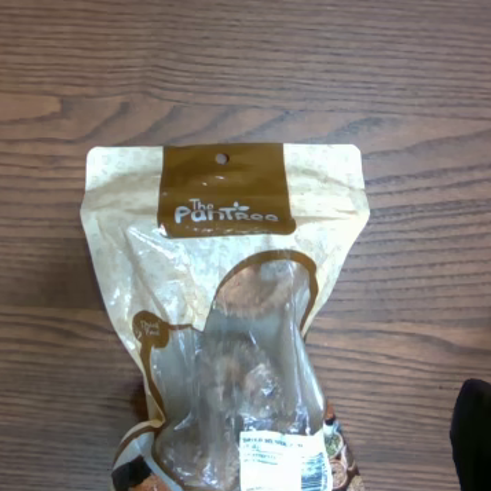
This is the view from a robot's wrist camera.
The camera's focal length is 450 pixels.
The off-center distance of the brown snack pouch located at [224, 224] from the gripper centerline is 1.5 cm to the right.
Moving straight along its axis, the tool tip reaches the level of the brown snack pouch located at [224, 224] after 13.8 cm.
